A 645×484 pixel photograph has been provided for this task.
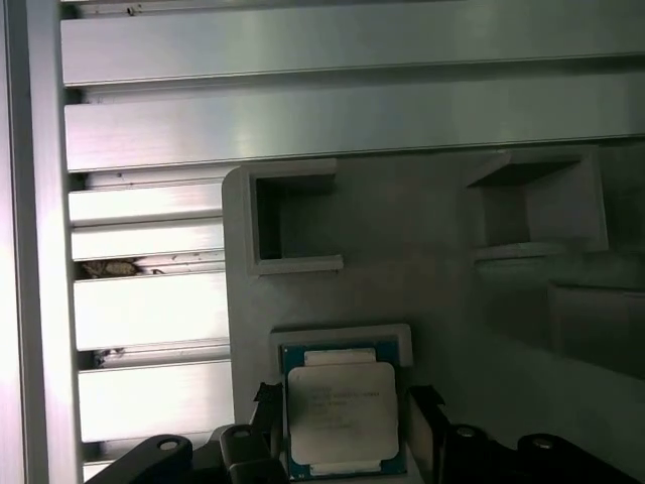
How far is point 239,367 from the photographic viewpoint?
0.559ft

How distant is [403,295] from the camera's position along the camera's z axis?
0.572 ft

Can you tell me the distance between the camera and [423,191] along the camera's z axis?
6.98 inches

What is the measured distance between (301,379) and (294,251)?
53 millimetres

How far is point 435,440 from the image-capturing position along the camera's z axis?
0.111 meters

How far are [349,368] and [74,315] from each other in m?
0.125

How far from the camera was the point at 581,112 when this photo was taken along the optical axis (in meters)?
0.187

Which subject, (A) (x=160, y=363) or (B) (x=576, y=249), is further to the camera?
(A) (x=160, y=363)

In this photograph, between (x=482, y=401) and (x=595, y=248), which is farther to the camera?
(x=482, y=401)

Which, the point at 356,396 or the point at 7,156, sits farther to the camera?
the point at 7,156

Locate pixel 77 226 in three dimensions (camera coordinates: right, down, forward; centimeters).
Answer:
(-11.1, -0.9, 17.9)

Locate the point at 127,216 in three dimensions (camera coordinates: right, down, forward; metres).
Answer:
(-0.088, -0.014, 0.179)

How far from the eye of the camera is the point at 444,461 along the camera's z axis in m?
0.104

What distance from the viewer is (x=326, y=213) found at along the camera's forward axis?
17.6 centimetres

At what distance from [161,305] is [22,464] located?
9.0cm

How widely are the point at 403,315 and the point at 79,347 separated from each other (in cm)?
14.4

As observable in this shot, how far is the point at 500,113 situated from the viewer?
0.186 m

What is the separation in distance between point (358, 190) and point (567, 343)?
111mm

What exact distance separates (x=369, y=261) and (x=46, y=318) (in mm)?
146

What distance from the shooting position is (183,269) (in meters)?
0.181

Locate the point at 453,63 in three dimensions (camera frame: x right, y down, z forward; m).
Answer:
(0.062, -0.087, 0.186)
